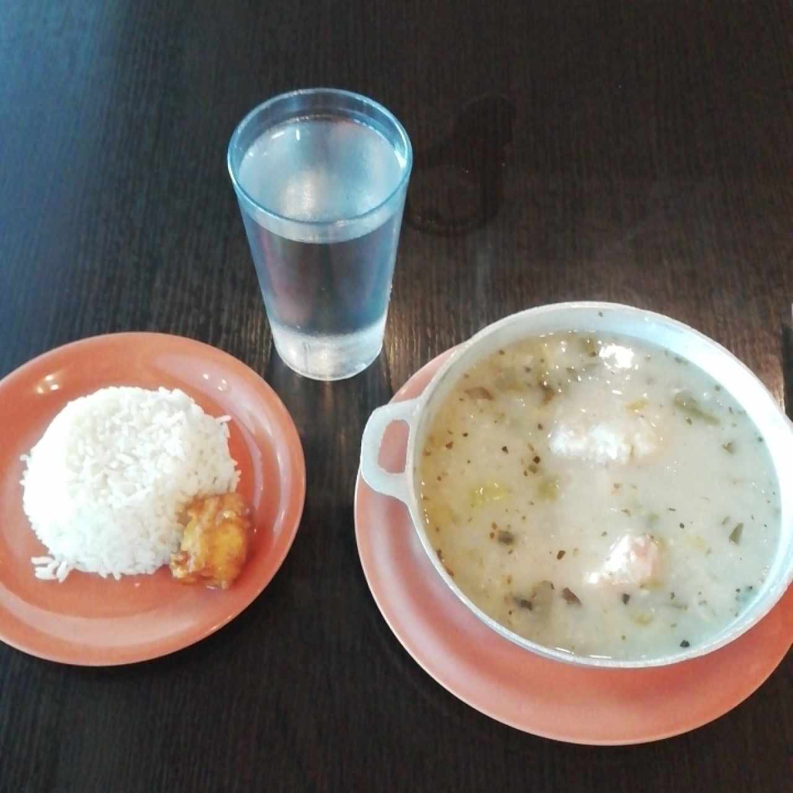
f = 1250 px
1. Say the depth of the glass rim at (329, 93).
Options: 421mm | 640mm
640mm
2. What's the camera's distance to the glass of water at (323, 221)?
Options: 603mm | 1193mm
603mm
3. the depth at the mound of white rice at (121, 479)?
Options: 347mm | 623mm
623mm
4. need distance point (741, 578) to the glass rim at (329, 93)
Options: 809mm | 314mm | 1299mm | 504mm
314mm
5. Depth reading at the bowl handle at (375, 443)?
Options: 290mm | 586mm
586mm
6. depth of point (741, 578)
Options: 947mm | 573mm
573mm
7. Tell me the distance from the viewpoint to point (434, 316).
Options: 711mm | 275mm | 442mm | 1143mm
711mm
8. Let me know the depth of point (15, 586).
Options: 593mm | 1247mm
593mm
